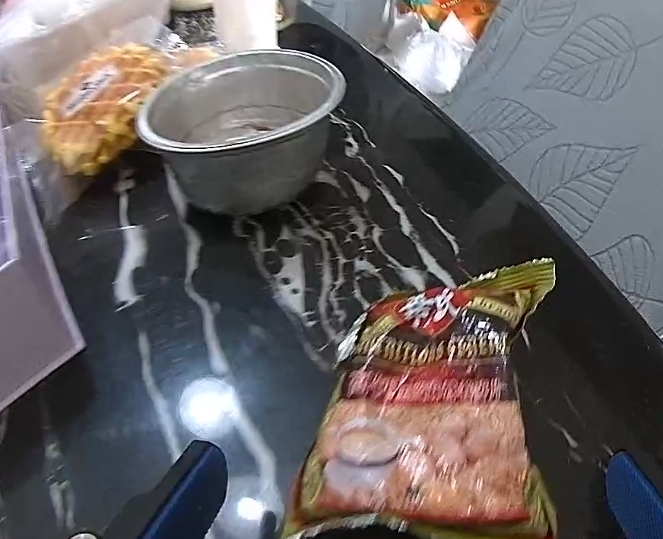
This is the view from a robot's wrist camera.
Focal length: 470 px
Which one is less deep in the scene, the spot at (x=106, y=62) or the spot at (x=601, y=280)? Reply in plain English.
Of the spot at (x=106, y=62) and the spot at (x=601, y=280), the lower depth value goes to the spot at (x=601, y=280).
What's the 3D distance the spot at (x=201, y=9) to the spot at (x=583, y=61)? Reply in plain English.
Between the spot at (x=201, y=9) and the spot at (x=583, y=61), the distance is 40.5 centimetres.
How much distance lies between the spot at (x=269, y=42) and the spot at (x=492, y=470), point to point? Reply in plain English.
The distance of the spot at (x=269, y=42) from the spot at (x=492, y=470) is about 31.7 centimetres.
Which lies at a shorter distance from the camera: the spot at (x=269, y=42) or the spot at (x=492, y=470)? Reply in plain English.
When the spot at (x=269, y=42) and the spot at (x=492, y=470) are compared by distance to the camera, the closer is the spot at (x=492, y=470).
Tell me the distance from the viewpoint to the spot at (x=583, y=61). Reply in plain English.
From the lens, the spot at (x=583, y=61) is about 39.6 centimetres away.
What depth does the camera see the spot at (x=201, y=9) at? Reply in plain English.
Measured from the camera, the spot at (x=201, y=9) is 44.0 centimetres away.
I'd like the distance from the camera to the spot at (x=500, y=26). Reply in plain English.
Relative to the camera, the spot at (x=500, y=26) sits at a depth of 47.5 centimetres.
